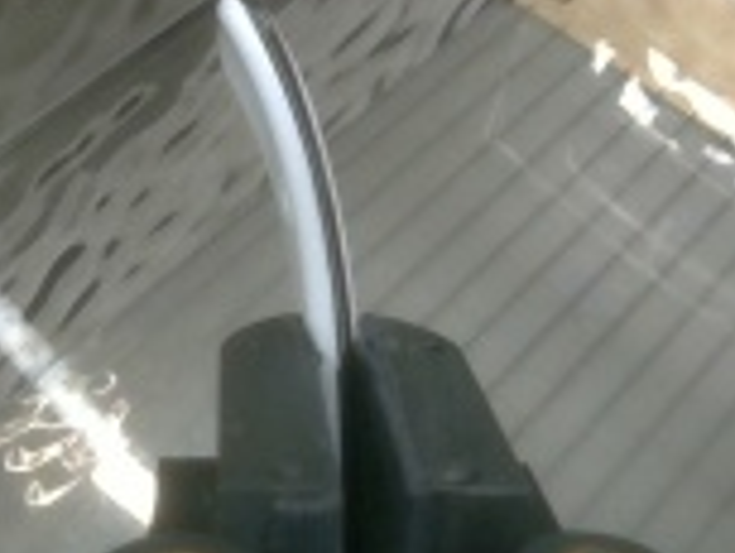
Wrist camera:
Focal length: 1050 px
Q1. Checking: how far is the spot at (x=463, y=415) from my camera right now? A rough figure will do.
A1. Around 9 centimeters.

Q2. Checking: how far is the spot at (x=660, y=2) from my camera right now? A rough figure will do.
A2. Around 27 centimeters.

Q3. Checking: how far is the spot at (x=401, y=300) from my camera right now? A rough figure will do.
A3. Around 23 centimeters.

